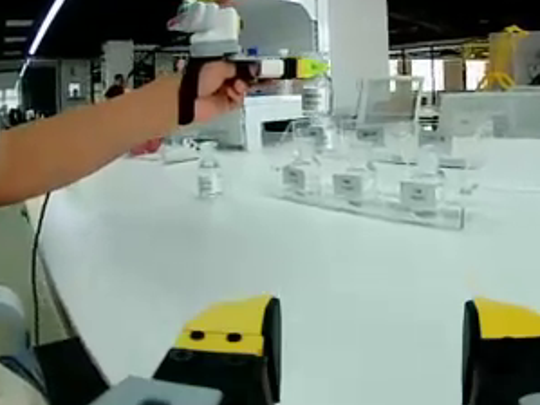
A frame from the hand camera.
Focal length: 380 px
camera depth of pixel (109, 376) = 22.4 centimetres
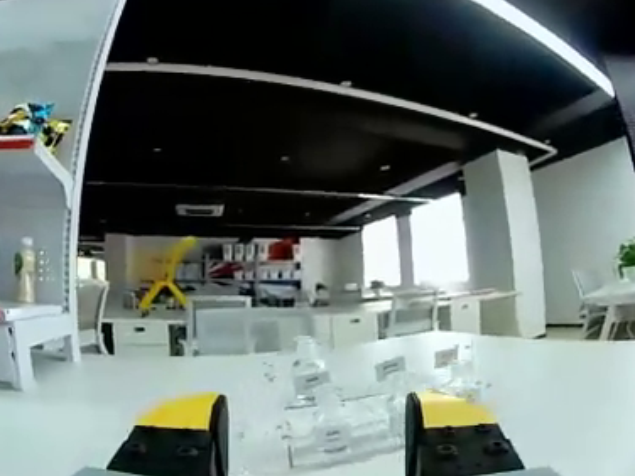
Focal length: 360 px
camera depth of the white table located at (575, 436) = 31.3 centimetres
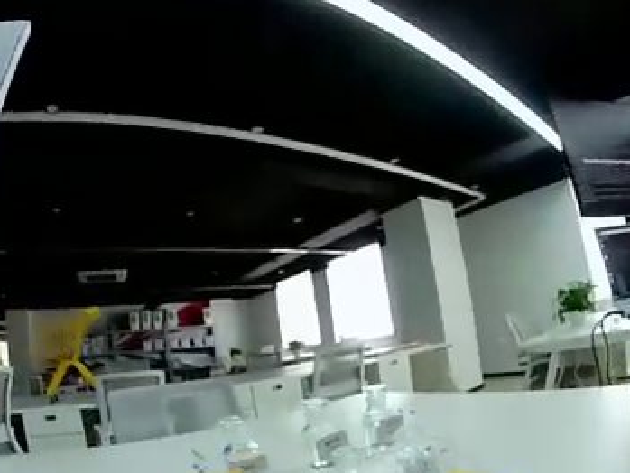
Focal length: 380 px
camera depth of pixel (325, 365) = 278.7 centimetres
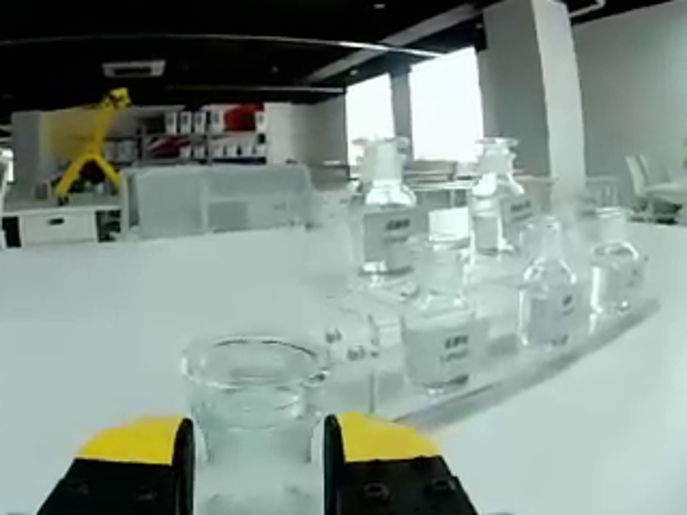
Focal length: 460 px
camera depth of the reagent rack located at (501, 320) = 28.1 centimetres
